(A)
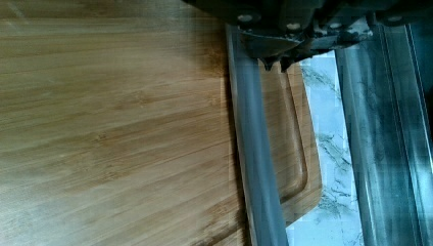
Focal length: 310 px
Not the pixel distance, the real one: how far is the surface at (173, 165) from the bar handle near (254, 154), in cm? ~4 cm
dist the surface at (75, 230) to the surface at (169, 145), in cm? ~5 cm
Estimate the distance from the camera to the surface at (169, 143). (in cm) ~16 cm
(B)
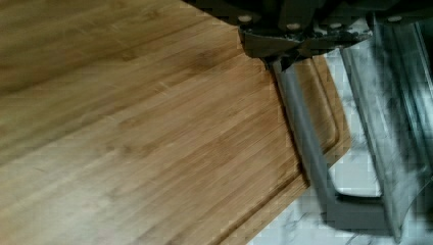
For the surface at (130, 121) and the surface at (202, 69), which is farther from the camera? the surface at (202, 69)
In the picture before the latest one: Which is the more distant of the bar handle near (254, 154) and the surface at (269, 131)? the surface at (269, 131)
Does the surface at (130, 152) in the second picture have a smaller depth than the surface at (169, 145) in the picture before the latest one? no
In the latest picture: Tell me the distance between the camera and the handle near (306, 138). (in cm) ~28 cm
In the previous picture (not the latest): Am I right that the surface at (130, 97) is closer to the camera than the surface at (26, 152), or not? no
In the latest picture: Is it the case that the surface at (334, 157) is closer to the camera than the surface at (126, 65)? no
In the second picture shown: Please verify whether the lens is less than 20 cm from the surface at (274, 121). no
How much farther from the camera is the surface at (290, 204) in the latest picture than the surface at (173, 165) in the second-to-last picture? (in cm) 15 cm
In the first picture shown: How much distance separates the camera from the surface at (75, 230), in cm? ~13 cm
